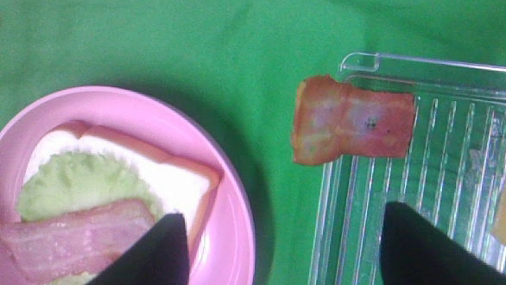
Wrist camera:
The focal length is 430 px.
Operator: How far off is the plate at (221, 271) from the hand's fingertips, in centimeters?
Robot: 20.3 centimeters
